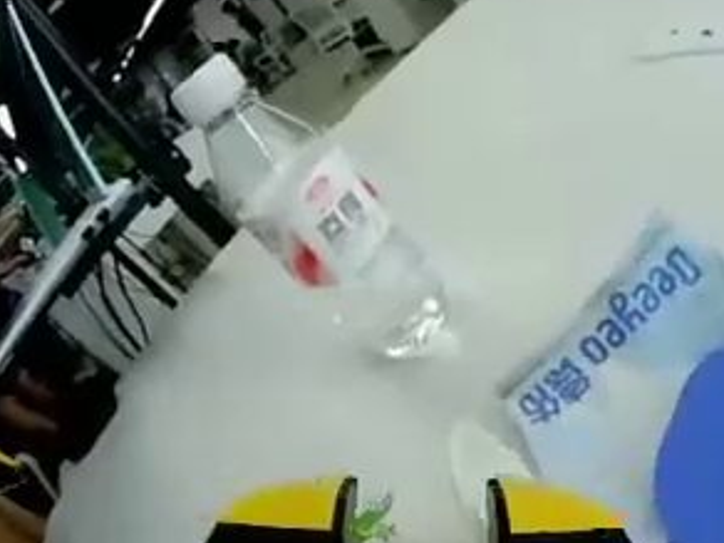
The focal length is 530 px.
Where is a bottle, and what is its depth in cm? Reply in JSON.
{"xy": [288, 184], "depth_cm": 21.8}
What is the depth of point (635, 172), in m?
0.274
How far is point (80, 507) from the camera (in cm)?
37.1
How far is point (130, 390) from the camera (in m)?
0.487
